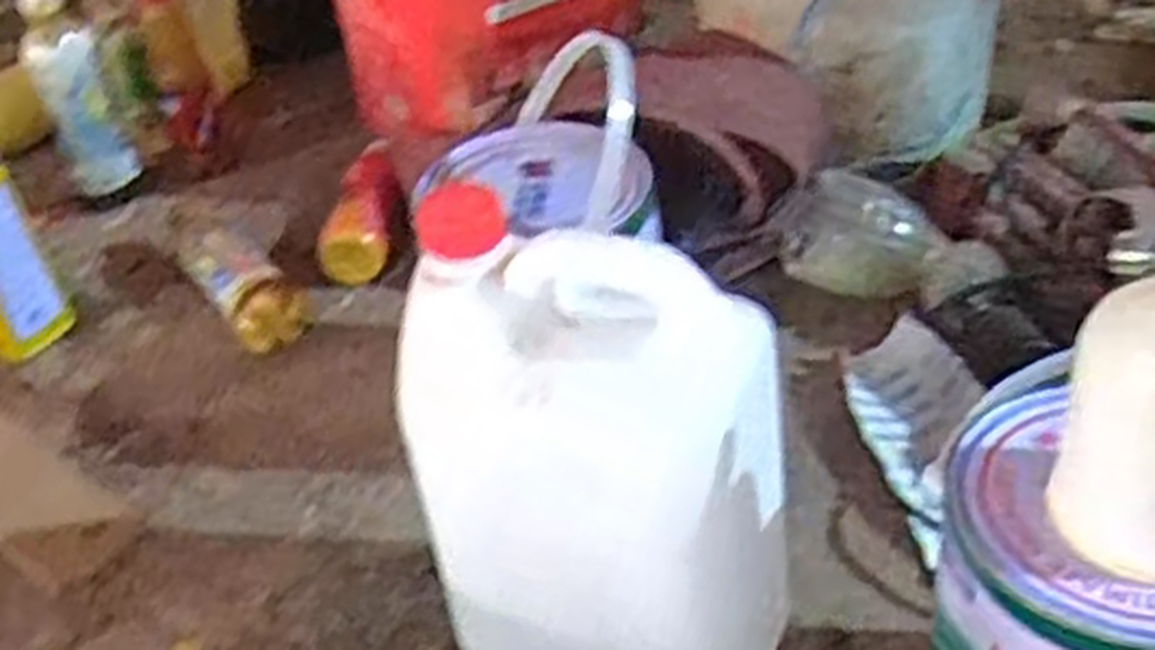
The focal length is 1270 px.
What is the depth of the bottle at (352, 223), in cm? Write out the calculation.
Endpoints: (384, 143), (341, 286)
Actual size ≈ 13.9 cm
Size in pixels = √((384 - 341)² + (286 - 143)²) = 149 px
Distance from the camera = focal length × actual size / size in pixels = 1270 × 13.9 / 149 = 118.5 cm
